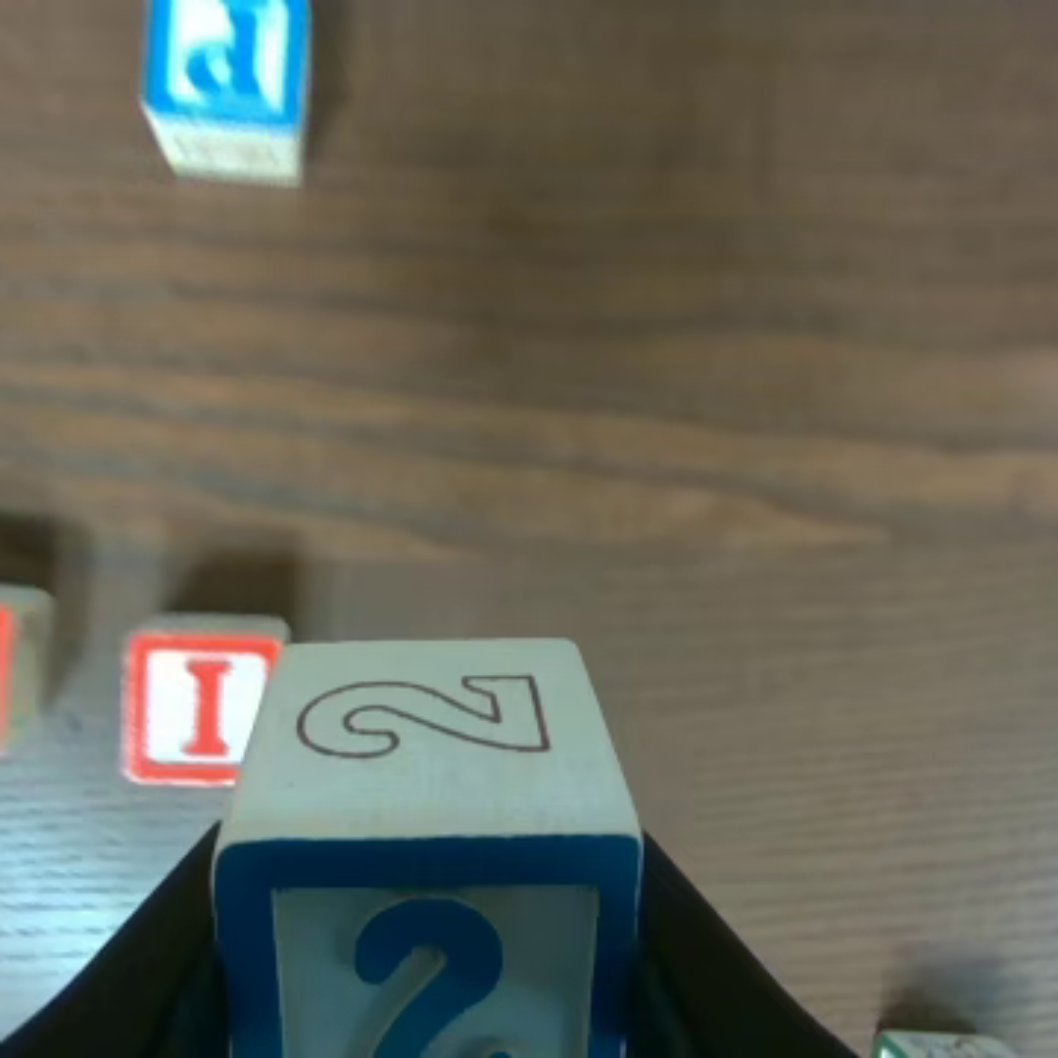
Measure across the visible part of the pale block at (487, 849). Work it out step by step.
True size ≈ 3.1 cm
Edges: (218, 849), (639, 849)
Size in pixels = 639 - 218 = 421 px
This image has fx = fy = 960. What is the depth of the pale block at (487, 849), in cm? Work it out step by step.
Distance from the camera = focal length * true size / size in pixels = 960 * 3.1 / 421 = 7.1 cm
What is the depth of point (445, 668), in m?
0.09
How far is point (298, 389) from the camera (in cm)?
21.8
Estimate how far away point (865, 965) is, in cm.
23.6
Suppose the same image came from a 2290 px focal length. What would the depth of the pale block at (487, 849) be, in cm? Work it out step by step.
Distance from the camera = focal length * true size / size in pixels = 2290 * 3.1 / 421 = 16.9 cm
